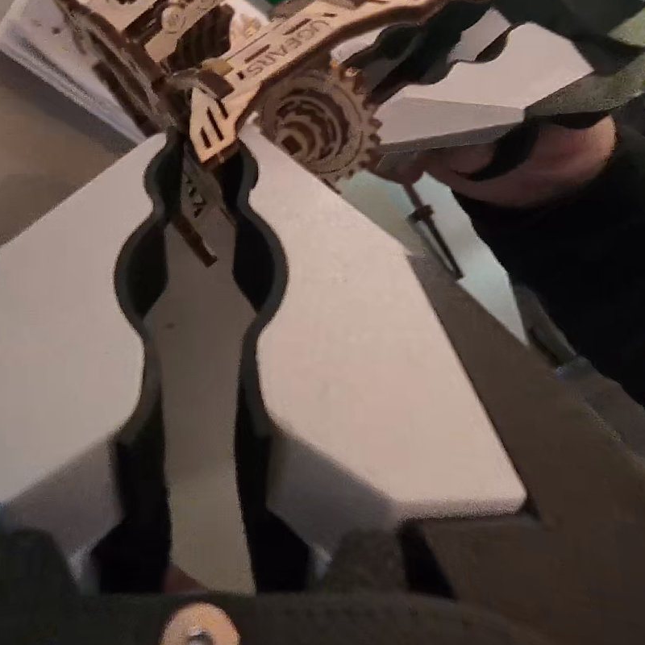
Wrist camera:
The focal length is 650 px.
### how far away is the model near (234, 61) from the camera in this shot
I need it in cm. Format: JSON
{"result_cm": 12.2}

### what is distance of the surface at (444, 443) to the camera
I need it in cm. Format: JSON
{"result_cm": 7.6}

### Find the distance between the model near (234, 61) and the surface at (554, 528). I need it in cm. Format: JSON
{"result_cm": 9.5}

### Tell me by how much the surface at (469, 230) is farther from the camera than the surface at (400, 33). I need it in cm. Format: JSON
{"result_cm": 37.3}

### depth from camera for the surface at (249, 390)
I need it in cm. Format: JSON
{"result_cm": 7.7}

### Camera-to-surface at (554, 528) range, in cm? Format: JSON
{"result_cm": 7.1}

